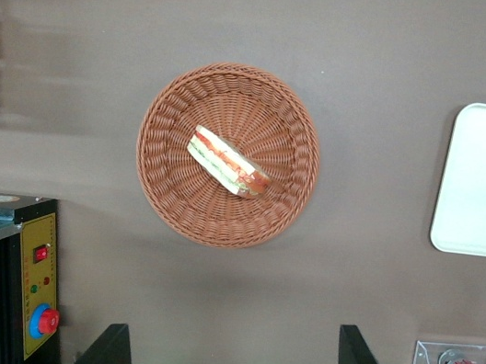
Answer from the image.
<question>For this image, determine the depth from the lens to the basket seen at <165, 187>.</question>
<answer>approx. 609 millimeters</answer>
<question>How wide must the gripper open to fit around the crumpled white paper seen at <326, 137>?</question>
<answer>I'd need a view that shows the crumpled white paper, and this one doesn't.</answer>
